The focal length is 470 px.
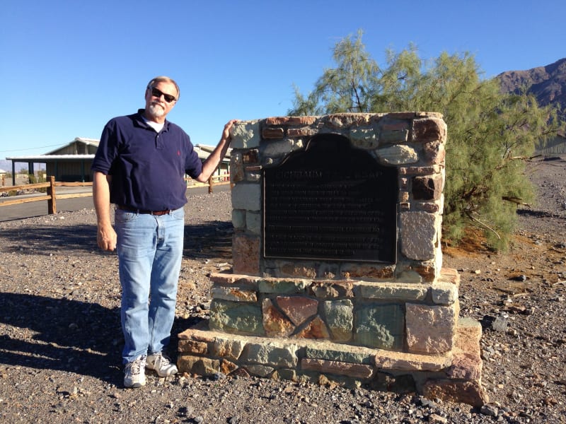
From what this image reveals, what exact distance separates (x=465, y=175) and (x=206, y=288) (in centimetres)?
458

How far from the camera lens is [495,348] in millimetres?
3904

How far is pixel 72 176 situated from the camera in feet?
103

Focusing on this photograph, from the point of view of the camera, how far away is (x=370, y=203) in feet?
10.7

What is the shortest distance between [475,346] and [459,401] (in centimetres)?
48

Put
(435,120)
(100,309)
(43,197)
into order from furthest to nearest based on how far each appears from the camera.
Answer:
(43,197) → (100,309) → (435,120)

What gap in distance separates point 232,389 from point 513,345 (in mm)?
2461

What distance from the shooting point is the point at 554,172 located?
25.0 meters

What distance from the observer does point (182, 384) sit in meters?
3.28

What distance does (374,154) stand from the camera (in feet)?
10.5

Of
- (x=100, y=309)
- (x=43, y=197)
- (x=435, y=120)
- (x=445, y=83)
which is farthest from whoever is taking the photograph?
(x=43, y=197)

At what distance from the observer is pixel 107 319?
4500 millimetres

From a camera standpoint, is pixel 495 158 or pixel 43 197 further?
pixel 43 197

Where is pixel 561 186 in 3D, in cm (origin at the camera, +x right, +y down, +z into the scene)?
(1102, -99, 1845)

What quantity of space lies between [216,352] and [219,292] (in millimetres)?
431

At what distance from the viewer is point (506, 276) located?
651 cm

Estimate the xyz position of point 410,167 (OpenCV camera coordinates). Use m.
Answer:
(0.86, -0.30, 3.13)

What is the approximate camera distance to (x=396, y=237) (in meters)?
3.21

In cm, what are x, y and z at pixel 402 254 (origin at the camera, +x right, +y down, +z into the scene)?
(83, 30, 323)

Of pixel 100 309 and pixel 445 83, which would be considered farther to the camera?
pixel 445 83

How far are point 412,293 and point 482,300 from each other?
2660mm

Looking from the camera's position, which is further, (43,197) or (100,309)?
(43,197)

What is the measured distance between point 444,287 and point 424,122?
1.10 m
